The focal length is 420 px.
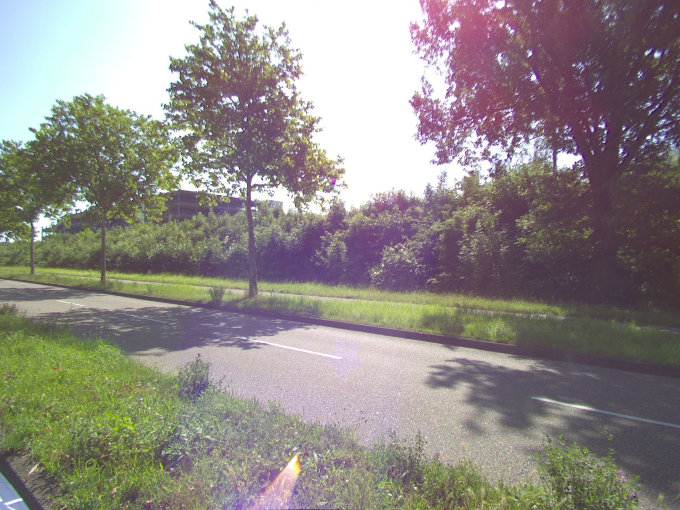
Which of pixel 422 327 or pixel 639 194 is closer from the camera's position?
pixel 422 327

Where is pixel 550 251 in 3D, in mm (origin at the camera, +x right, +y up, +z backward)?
(8848, 130, -18440)

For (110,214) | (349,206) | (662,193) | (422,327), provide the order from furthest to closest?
(349,206) > (110,214) > (662,193) > (422,327)

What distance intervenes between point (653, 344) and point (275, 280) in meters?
23.7

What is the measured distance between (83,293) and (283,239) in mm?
13925

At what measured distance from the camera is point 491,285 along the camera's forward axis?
21.2m

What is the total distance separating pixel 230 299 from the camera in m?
16.1

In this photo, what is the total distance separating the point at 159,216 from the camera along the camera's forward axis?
92.3 feet

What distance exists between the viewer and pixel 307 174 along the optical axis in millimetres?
15937

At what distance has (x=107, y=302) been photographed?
16785 mm

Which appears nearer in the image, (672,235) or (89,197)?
(672,235)

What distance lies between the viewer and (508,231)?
22605mm

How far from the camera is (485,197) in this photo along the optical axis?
24.9 m

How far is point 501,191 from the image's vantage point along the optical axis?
83.5 feet

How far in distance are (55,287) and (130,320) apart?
60.4ft

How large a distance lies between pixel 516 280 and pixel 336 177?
10.4m

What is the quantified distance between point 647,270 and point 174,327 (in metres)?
18.7

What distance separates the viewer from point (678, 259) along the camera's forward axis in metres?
17.6

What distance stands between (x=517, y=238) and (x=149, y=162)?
71.5 ft

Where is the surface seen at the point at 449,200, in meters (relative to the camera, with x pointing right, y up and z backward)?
(7.53, 3.67, -29.71)

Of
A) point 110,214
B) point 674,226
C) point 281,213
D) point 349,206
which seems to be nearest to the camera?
point 674,226

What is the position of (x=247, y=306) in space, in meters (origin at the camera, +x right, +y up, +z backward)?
(-3.10, -1.68, -13.98)

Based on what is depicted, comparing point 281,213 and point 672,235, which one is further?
point 281,213
